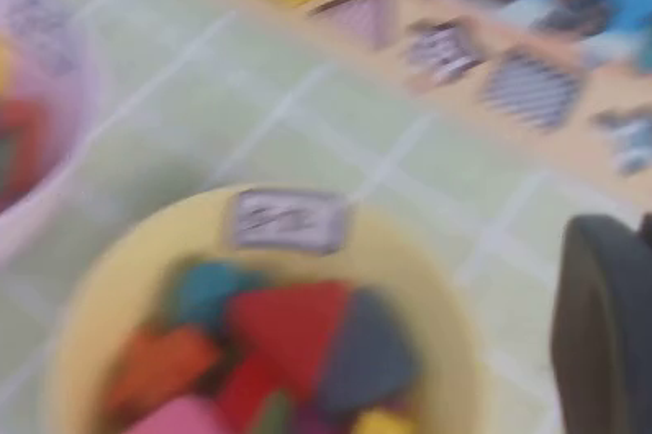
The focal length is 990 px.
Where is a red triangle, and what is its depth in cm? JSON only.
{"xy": [289, 323], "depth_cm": 29.3}
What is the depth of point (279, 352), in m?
0.286
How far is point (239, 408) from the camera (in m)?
0.283
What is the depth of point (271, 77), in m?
0.391
